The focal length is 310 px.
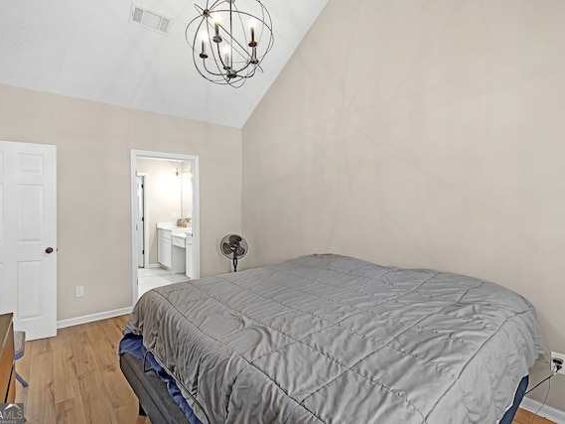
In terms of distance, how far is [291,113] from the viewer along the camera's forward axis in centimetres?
370

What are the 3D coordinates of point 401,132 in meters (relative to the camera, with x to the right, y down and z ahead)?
(1.02, -0.68, 2.63)

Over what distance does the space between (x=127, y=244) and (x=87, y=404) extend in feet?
6.40

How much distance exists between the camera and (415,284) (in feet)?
6.79

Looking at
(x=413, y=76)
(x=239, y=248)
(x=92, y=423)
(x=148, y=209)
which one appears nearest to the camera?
(x=92, y=423)

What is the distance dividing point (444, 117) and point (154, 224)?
5.52 meters

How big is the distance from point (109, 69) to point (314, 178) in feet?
7.85

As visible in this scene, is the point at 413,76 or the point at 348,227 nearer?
the point at 413,76

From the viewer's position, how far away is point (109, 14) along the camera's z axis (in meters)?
2.64

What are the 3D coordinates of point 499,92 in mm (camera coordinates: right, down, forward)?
(1473, -807, 2095)

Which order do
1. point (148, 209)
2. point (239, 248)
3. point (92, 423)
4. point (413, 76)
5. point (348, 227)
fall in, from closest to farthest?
point (92, 423)
point (413, 76)
point (348, 227)
point (239, 248)
point (148, 209)

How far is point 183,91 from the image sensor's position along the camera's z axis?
3.68 m

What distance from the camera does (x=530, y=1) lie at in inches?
77.3

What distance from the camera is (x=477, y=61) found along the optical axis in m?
2.20

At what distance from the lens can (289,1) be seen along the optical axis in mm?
3109

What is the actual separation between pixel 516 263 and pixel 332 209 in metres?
1.62

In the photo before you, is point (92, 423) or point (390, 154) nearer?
point (92, 423)

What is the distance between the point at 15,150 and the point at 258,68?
265cm

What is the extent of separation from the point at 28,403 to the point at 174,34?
3252 mm

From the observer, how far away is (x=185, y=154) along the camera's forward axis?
4.08 metres

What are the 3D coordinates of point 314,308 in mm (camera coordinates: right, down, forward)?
(173, 526, 1677)

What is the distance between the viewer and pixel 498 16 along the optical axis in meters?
2.09
